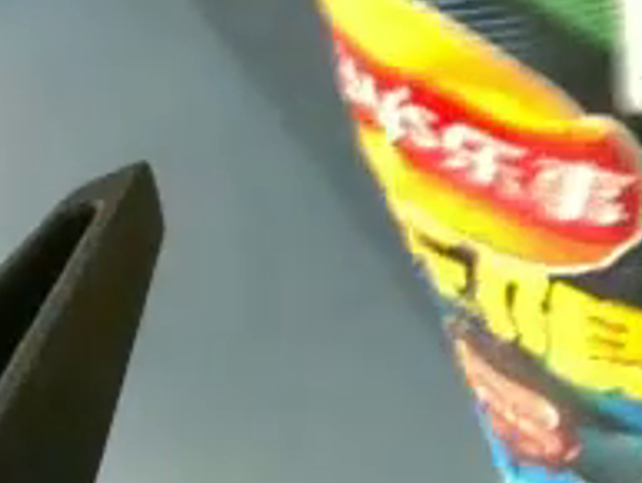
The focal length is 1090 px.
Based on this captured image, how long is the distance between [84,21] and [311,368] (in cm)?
15.5

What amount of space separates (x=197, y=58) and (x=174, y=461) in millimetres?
133

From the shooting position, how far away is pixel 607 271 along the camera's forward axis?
0.113m

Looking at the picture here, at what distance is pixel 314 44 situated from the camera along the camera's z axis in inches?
13.54

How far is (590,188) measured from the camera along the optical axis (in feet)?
0.334

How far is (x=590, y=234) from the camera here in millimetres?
108

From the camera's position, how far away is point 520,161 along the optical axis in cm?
10.2

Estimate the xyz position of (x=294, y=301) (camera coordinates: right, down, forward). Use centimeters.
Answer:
(-0.6, 1.6, 29.5)

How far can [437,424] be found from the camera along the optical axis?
0.266 meters

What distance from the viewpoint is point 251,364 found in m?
0.287

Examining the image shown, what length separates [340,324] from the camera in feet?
0.944

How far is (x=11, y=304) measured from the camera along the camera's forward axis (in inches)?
4.15

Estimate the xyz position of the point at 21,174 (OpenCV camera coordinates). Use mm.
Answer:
(-86, -20, 342)

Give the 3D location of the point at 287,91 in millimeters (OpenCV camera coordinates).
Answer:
(-8, -45, 337)
